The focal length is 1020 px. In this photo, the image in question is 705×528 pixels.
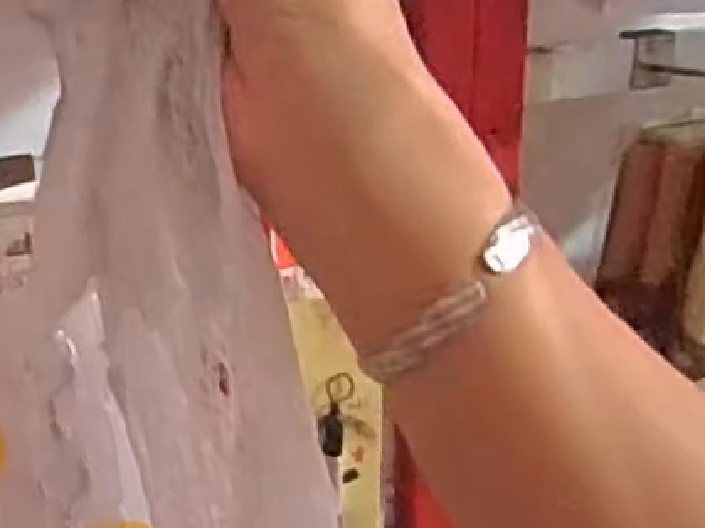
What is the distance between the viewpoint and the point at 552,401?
0.260 meters

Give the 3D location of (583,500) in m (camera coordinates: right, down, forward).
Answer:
(0.052, 0.057, 0.260)

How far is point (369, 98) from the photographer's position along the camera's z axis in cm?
26.2

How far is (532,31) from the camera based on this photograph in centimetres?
59.3

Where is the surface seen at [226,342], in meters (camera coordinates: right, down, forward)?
(-0.036, 0.022, 0.281)

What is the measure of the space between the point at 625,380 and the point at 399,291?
2.21 inches

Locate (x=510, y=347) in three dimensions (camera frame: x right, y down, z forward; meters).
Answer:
(0.036, 0.021, 0.262)

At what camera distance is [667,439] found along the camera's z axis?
0.853 ft

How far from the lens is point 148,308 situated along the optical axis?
286 mm

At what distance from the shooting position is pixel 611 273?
63.4cm

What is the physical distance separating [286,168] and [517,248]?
61 millimetres

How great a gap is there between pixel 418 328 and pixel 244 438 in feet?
0.194

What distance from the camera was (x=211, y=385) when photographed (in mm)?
284

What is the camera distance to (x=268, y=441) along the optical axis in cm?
28.9

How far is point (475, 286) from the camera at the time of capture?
26.2cm
